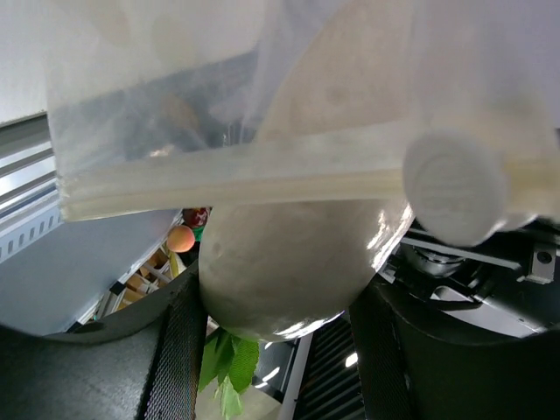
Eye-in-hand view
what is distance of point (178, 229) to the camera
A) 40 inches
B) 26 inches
A)
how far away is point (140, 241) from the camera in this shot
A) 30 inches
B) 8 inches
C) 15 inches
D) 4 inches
A)
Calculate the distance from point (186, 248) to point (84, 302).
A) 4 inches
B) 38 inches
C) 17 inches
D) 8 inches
B)
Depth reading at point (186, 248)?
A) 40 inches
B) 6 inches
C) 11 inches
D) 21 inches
A)
